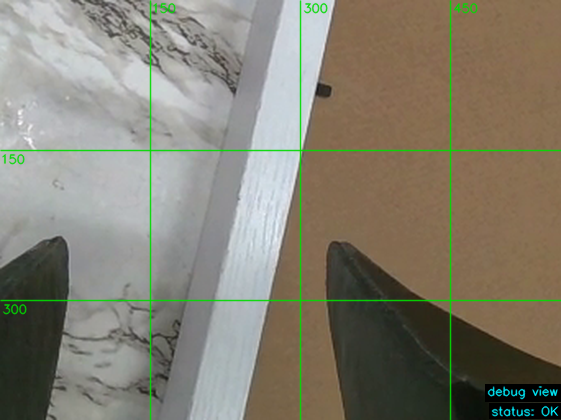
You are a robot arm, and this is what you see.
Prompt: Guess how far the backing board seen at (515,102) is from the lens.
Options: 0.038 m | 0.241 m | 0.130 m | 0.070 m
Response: 0.241 m

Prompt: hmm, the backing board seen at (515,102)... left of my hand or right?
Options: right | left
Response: right

